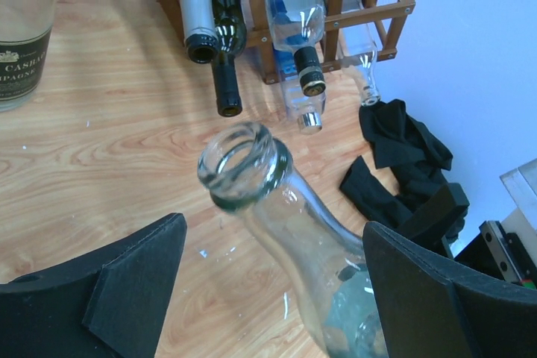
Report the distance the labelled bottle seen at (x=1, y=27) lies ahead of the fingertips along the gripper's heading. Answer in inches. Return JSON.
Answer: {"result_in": 5.2}
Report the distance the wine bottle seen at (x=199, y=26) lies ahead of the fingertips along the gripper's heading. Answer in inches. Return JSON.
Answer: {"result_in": 7.6}
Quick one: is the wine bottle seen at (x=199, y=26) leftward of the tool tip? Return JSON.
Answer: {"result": true}
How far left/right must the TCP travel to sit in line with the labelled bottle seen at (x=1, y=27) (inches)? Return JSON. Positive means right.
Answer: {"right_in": -7.3}
